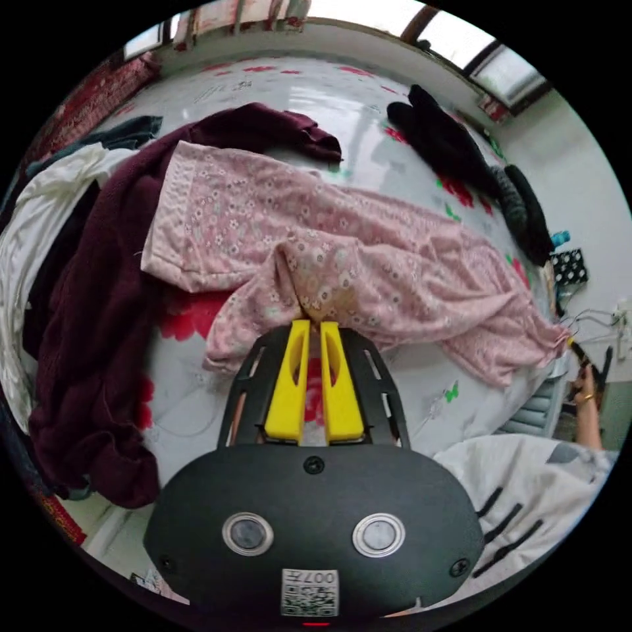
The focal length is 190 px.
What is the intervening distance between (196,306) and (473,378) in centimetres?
43.6

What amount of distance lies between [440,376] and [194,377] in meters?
0.323

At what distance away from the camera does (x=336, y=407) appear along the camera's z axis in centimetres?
7.0

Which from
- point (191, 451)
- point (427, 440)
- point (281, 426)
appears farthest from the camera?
point (427, 440)

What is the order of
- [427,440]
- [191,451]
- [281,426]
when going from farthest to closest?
[427,440]
[191,451]
[281,426]

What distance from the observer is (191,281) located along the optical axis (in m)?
0.164

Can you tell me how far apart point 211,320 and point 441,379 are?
0.315 meters

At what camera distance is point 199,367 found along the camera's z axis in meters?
0.172

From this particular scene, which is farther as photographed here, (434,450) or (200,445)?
(434,450)

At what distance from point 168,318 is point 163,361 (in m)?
0.050

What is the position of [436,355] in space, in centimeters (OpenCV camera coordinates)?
(17.0, 4.9, 23.3)

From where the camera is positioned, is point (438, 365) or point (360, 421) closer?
point (360, 421)

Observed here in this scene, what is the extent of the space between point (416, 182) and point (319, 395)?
409 millimetres

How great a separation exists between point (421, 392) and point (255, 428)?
0.240m

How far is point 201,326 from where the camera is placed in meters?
0.176

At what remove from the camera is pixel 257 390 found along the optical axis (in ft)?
0.243

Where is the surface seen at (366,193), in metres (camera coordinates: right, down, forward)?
(0.071, -0.188, 0.230)

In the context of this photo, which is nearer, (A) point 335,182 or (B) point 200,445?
(B) point 200,445

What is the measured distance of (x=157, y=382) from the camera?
158 mm

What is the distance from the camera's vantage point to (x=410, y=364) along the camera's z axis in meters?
0.222

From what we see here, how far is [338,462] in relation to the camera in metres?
0.046

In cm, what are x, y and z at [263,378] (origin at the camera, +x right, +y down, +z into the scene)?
(-2.5, 2.6, 8.0)

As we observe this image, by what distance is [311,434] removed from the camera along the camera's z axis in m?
0.185
